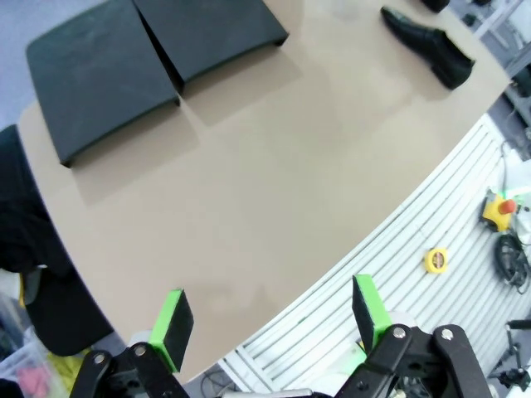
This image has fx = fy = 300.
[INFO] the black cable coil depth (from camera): 64 cm
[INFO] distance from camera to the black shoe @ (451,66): 53 cm
